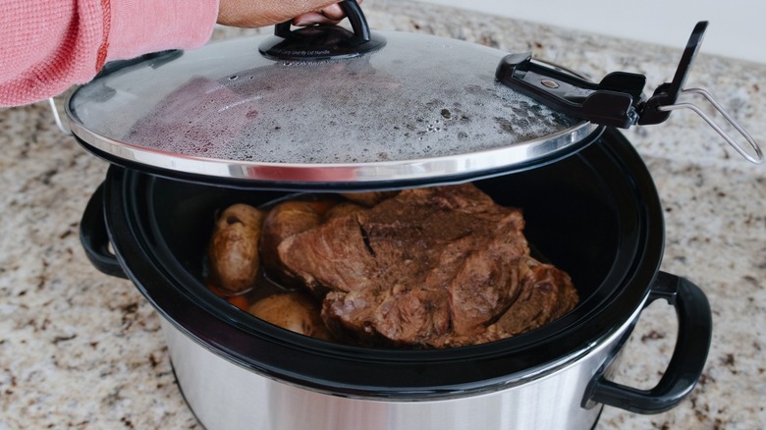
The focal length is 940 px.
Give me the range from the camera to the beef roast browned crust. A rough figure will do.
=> 24 inches
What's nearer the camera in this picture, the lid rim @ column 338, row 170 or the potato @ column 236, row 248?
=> The lid rim
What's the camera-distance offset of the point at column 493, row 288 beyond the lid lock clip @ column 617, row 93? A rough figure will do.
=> 4 inches
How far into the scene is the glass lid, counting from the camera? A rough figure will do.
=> 20 inches
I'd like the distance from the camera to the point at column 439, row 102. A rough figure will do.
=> 20 inches
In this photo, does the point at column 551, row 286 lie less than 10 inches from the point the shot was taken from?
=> No
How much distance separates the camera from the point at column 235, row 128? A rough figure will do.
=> 20 inches
